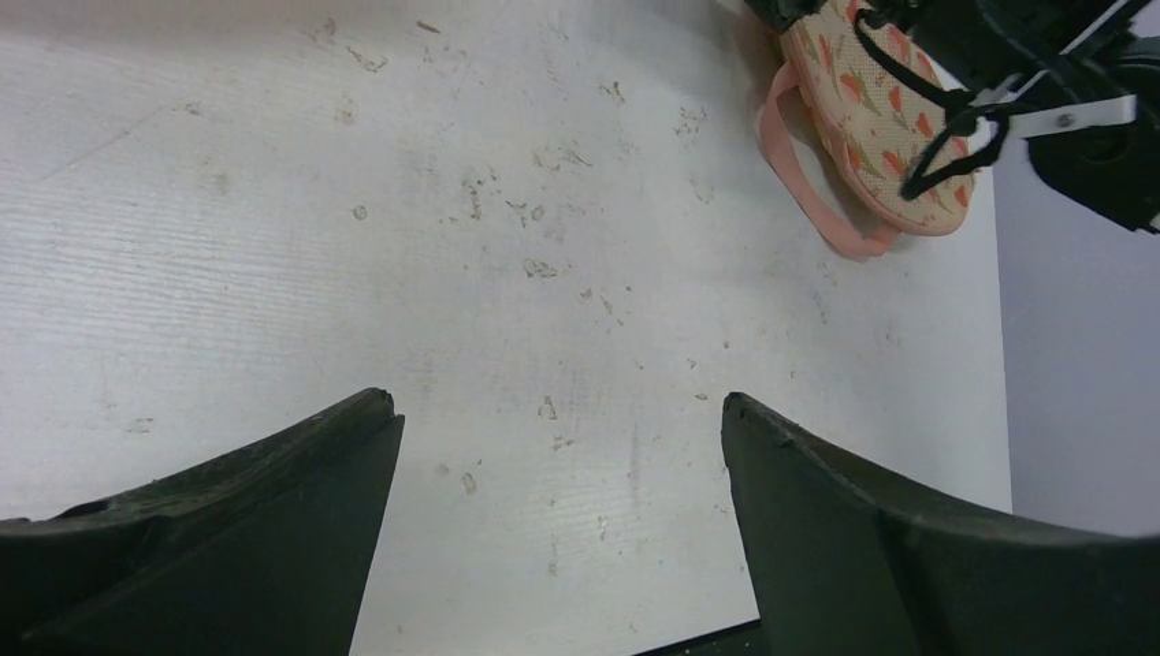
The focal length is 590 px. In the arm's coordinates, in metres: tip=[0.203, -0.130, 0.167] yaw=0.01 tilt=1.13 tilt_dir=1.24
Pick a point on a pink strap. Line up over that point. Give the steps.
Pink strap: at (851, 245)
Spot straight below the gripper: (371, 405)
Gap right in the picture ≈ 0.388 m
Gap up in the picture ≈ 0.141 m
Picture right, in the arm's axes = (cos(yaw), sin(yaw)) = (cos(0.01), sin(0.01)) = (1.000, 0.010)
Picture up, in the arm's axes = (-sin(yaw), cos(yaw)) = (-0.010, 1.000)
Move = gap right × picture right + gap up × picture up = 0.388 × (1.000, 0.010) + 0.141 × (-0.010, 1.000) = (0.387, 0.145) m
Target = tip + move = (0.203, -0.130) + (0.387, 0.145) = (0.590, 0.015) m
Distance to move = √(0.387² + 0.145²) = 0.413 m
Lined up to begin with (within 0.02 m)? 0.413 ≥ 0.02, so no
